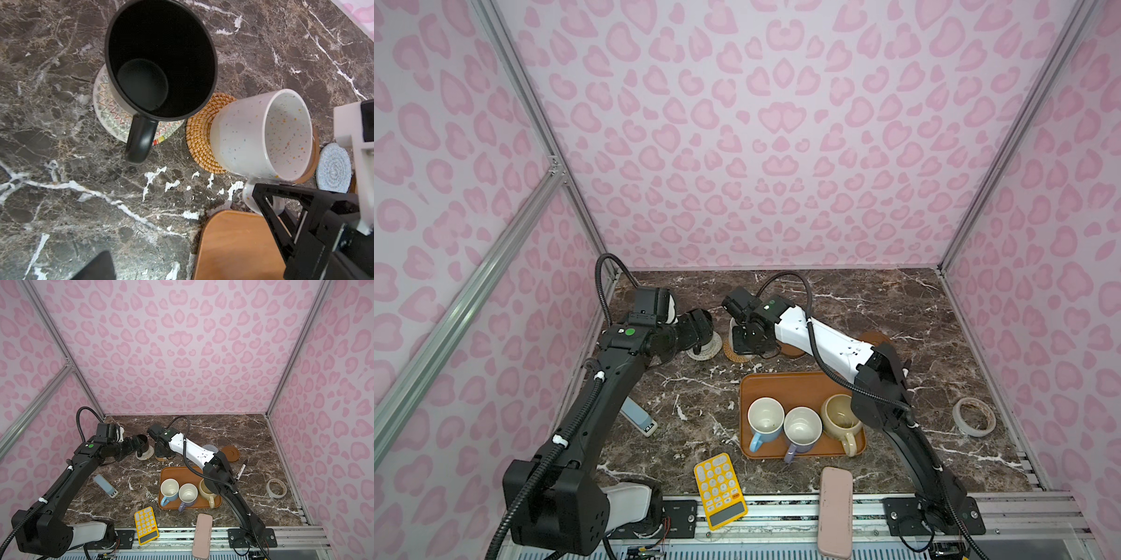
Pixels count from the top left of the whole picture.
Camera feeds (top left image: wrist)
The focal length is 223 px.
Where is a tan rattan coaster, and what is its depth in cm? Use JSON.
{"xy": [199, 138], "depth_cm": 29.5}
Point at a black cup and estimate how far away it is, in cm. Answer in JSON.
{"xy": [160, 55], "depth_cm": 24.2}
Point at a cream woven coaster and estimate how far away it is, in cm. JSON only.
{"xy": [108, 111], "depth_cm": 24.0}
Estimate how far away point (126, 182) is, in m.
0.254
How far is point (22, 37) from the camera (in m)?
0.211
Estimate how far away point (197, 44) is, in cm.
20.1
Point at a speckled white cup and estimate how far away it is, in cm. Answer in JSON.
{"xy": [263, 135], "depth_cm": 20.8}
